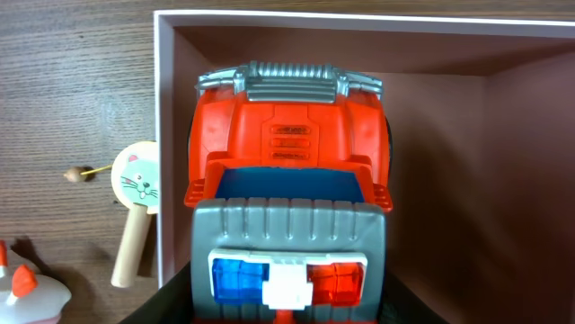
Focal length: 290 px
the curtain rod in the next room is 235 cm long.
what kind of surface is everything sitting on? it looks like a brown wooden surface with visible grain.
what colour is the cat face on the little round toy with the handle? the cat face is a minty green.
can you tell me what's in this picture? a red and grey toy truck is over an open box, with a small round cat-faced toy and part of a white toy beside it on a wooden surface.
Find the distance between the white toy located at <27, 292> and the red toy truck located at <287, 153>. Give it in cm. 20.3 centimetres.
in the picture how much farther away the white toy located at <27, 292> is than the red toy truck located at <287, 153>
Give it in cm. 10.2 centimetres.
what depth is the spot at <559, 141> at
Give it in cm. 14.2 centimetres.
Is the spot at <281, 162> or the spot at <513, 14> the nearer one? The spot at <281, 162>.
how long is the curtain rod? the curtain rod is 235 cm long.
